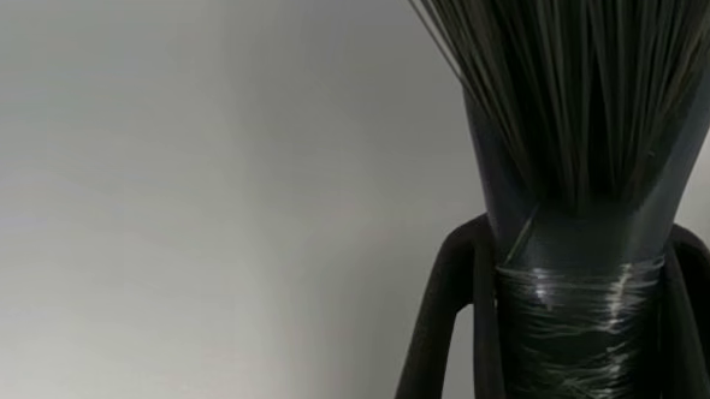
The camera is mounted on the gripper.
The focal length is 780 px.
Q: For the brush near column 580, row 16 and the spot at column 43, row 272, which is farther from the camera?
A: the spot at column 43, row 272
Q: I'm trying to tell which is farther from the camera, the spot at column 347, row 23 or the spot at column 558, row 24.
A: the spot at column 347, row 23
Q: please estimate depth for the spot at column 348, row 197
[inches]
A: roughly 6.7 inches
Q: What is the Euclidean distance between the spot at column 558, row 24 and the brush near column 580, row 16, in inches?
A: roughly 0.1 inches
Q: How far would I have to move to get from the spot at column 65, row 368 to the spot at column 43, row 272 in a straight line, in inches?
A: roughly 0.8 inches
